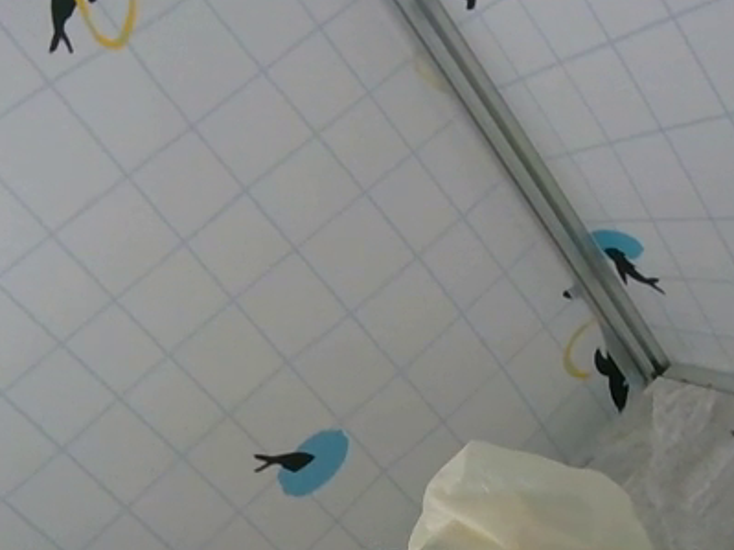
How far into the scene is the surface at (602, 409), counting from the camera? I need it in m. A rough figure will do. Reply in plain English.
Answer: In camera coordinates, the surface at (602, 409) has a depth of 0.86 m.
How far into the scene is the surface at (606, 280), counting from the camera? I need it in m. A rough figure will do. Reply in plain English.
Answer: In camera coordinates, the surface at (606, 280) has a depth of 0.82 m.
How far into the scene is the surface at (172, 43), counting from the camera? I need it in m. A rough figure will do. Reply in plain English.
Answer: In camera coordinates, the surface at (172, 43) has a depth of 0.67 m.
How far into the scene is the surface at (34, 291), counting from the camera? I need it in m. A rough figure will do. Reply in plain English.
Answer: In camera coordinates, the surface at (34, 291) has a depth of 0.64 m.
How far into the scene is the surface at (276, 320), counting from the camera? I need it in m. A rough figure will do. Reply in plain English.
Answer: In camera coordinates, the surface at (276, 320) has a depth of 0.72 m.
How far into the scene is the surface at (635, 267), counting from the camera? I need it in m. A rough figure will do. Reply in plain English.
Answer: In camera coordinates, the surface at (635, 267) has a depth of 0.77 m.
